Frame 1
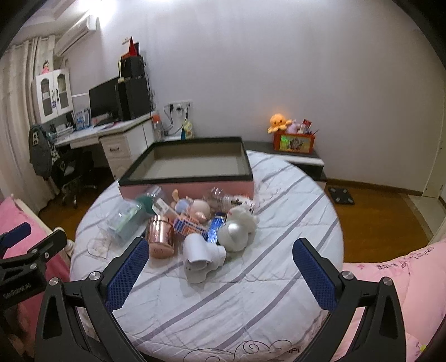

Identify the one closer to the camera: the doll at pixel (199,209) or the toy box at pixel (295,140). The doll
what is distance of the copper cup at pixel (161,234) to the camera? Approximately 23.0 cm
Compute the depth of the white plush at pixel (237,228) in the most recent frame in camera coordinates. Approximately 23.4 cm
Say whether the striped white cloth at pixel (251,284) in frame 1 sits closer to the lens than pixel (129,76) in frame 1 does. Yep
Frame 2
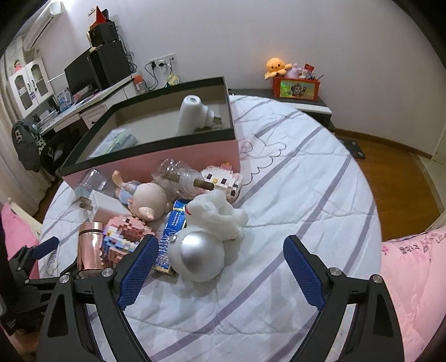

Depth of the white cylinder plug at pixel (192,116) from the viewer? Approximately 23.3 cm
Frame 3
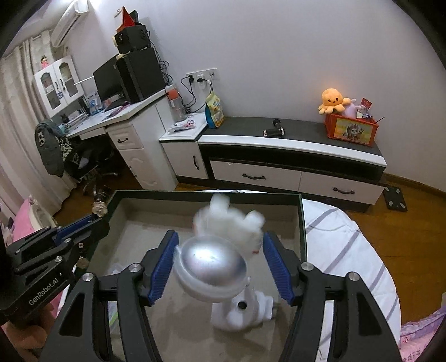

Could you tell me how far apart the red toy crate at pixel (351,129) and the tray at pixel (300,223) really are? Approximately 94.8 cm
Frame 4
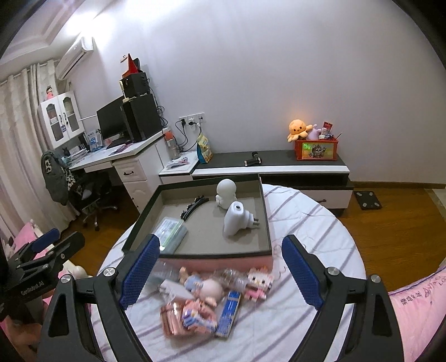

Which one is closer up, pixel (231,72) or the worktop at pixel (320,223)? The worktop at pixel (320,223)
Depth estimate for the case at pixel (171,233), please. Approximately 33.2 cm
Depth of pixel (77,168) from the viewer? Approximately 141.0 cm
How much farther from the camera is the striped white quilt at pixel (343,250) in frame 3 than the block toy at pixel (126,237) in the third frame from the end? 3.4 cm
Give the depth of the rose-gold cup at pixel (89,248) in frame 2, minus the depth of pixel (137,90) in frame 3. -77.9 cm
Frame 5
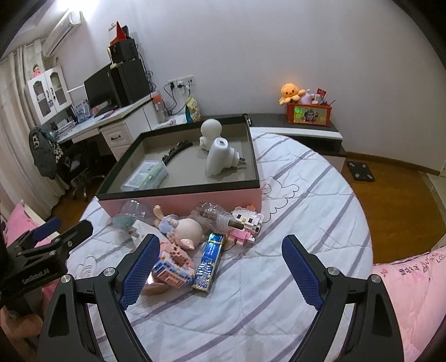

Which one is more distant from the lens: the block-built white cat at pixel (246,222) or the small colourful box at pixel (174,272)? The block-built white cat
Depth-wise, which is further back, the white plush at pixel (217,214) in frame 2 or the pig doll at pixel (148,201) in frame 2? The pig doll
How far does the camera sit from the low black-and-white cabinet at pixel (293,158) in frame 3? Approximately 86.9 cm
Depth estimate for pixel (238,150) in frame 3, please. Approximately 97.6 cm
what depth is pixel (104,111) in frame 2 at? Approximately 88.6 cm
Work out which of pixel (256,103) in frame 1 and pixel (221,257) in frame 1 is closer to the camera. Pixel (221,257) in frame 1
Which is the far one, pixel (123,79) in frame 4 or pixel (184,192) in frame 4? Pixel (123,79) in frame 4
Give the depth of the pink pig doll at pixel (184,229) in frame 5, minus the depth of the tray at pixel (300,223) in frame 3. 3.9 cm
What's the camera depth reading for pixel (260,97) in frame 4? Approximately 117.0 cm
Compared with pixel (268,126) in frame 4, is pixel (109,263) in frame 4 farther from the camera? Nope
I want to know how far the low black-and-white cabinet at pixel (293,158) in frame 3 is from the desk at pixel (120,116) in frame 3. Approximately 103.7 cm
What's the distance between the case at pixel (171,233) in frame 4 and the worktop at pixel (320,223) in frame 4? Approximately 31.0 cm
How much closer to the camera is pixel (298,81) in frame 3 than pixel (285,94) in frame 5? 17.4 cm
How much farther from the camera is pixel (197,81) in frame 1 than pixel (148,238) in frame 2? 116.6 cm
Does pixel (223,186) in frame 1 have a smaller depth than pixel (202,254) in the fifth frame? Nope
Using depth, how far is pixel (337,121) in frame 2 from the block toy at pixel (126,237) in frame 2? Approximately 173.0 cm
